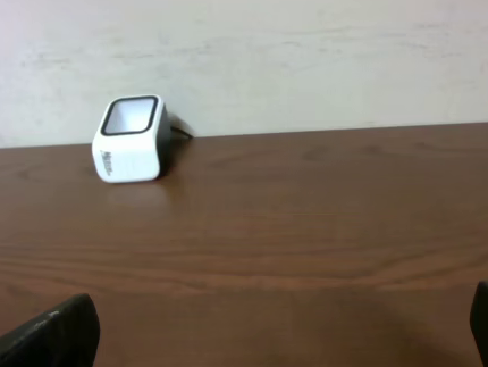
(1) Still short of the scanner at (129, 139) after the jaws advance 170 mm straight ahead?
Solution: yes
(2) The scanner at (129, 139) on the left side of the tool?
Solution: yes
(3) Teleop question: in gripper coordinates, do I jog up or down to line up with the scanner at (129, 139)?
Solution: down
